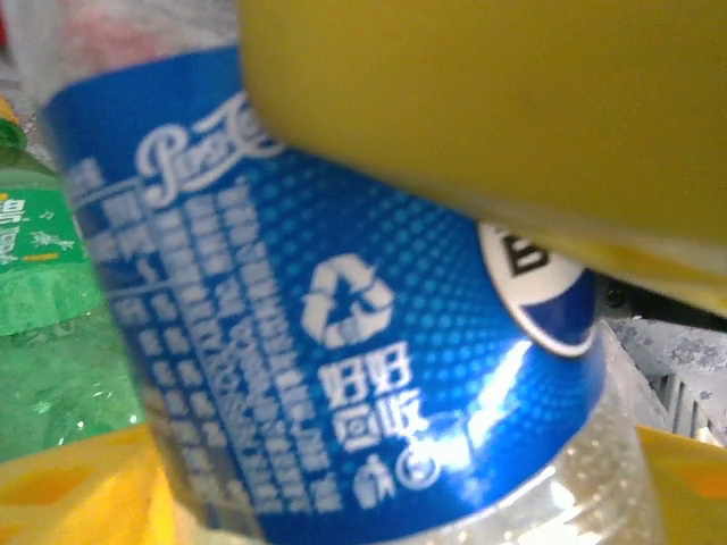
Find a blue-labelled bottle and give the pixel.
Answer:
(341, 341)

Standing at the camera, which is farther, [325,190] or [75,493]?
[75,493]

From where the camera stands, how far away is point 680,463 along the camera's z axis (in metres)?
0.068

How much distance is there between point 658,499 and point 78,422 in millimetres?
207

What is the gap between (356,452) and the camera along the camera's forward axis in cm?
4.9

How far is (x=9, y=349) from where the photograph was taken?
0.183m

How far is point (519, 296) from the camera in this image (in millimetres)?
38

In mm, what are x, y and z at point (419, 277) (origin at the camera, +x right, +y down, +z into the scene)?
(4, 0, 34)

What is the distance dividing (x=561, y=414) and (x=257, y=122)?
50mm

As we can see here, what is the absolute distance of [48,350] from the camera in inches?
7.52

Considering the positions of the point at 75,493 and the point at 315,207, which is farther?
the point at 75,493

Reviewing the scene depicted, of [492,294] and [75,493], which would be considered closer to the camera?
[492,294]

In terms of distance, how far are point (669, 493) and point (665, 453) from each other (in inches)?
0.46

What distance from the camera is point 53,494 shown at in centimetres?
7.1

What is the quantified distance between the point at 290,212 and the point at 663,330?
25.81 inches

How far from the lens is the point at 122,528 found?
0.069 meters

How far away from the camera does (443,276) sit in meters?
0.035

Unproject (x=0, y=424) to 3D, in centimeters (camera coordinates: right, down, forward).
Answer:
(-14.3, 5.9, 17.2)
